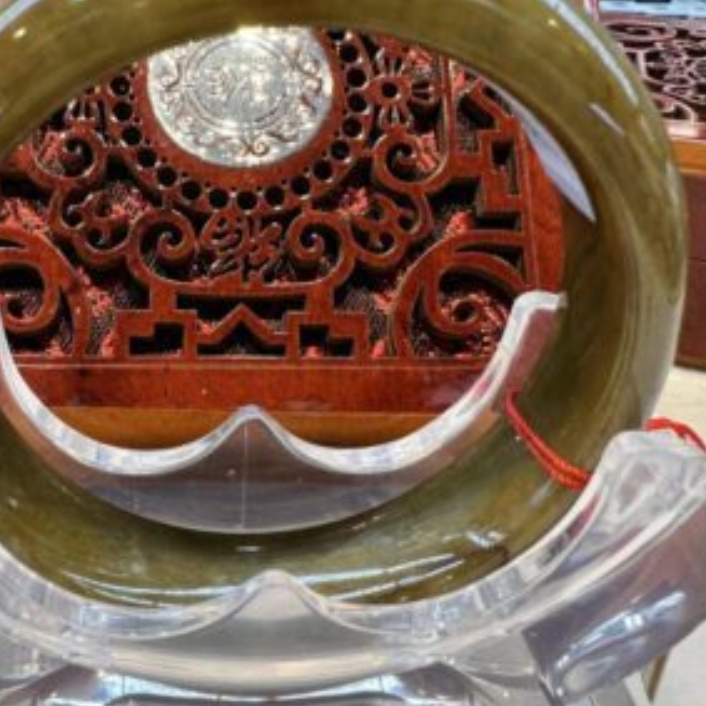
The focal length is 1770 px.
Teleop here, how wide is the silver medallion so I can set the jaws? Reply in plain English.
2.4 centimeters wide.

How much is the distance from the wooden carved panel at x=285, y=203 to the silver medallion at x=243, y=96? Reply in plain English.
I get 1.5 centimeters.

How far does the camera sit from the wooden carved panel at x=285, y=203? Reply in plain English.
It's about 23.2 centimeters away.

